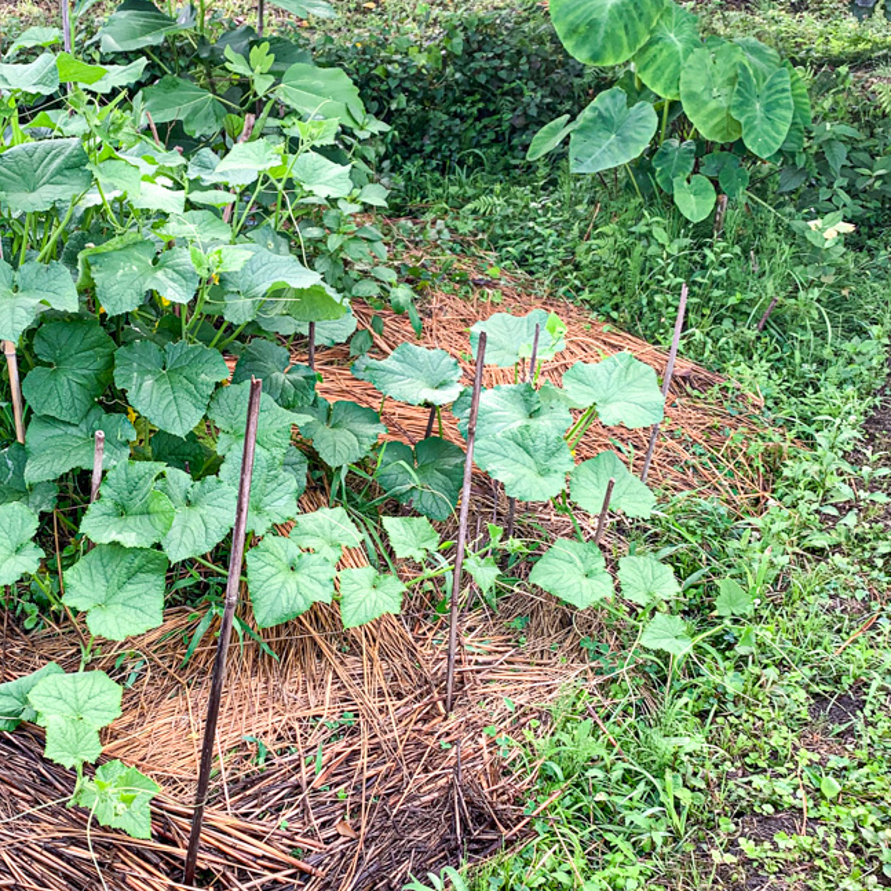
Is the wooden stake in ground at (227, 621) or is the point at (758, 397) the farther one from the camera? The point at (758, 397).
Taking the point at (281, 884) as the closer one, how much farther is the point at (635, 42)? 1.45 meters.
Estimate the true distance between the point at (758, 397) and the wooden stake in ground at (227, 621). 1.93 meters.
